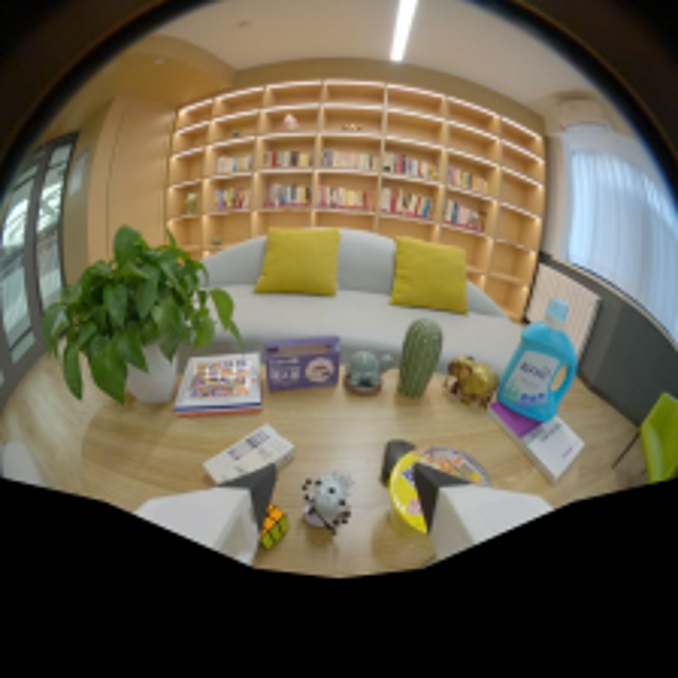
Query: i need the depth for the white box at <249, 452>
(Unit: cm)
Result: 38 centimetres
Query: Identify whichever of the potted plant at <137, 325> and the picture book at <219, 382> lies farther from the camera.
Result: the picture book
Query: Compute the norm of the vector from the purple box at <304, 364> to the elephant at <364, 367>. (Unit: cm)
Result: 13 centimetres
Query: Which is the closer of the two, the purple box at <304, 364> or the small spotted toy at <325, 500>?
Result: the small spotted toy
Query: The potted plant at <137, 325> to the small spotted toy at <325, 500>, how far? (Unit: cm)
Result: 38 centimetres
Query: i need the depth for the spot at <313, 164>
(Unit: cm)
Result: 214 centimetres
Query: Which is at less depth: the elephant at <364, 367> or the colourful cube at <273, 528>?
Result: the colourful cube
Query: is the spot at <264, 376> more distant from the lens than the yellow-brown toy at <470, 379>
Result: yes
